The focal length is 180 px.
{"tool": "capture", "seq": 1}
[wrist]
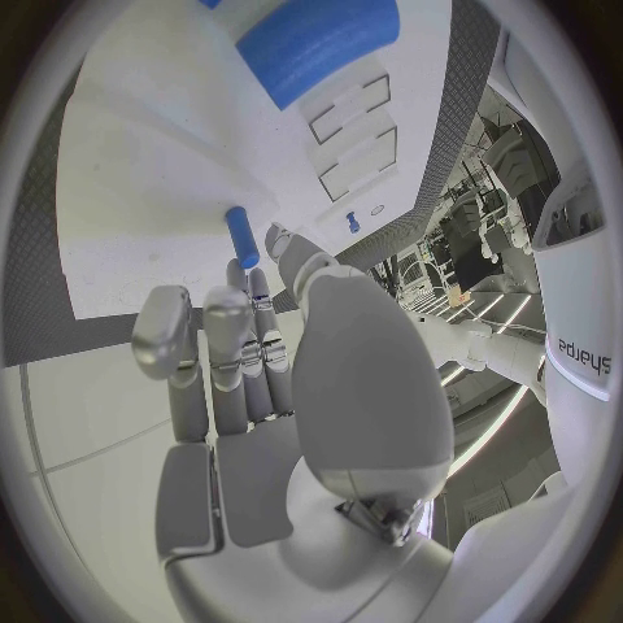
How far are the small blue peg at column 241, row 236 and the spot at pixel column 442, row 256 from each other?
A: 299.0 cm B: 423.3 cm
A
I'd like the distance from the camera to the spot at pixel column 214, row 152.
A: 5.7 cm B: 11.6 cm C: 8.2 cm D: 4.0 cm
C
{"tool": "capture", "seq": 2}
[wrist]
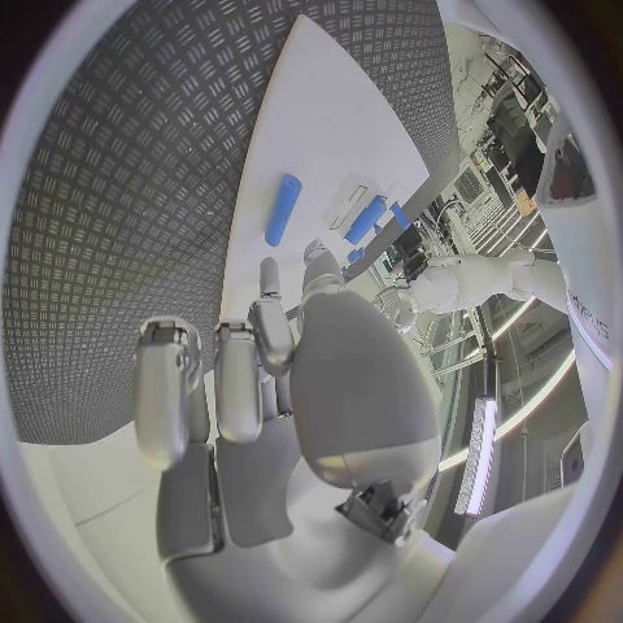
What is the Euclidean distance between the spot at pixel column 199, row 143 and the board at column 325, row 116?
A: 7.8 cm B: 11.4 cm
A
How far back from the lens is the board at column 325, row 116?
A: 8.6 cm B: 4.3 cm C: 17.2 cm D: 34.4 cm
A
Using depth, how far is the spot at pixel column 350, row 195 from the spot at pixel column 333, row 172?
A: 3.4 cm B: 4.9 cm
A
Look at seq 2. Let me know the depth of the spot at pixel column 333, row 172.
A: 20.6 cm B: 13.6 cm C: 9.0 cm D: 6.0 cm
B
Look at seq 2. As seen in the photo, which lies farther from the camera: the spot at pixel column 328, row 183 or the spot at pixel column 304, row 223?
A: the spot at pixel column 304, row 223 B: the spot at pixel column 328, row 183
A
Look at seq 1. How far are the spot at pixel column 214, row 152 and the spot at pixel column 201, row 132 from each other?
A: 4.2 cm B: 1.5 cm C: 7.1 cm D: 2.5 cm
B
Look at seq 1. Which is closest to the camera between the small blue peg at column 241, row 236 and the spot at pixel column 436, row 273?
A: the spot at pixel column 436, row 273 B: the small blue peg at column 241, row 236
B
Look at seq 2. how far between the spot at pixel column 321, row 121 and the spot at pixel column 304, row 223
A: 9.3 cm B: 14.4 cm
A
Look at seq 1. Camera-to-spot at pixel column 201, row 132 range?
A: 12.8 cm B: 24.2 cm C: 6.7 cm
C
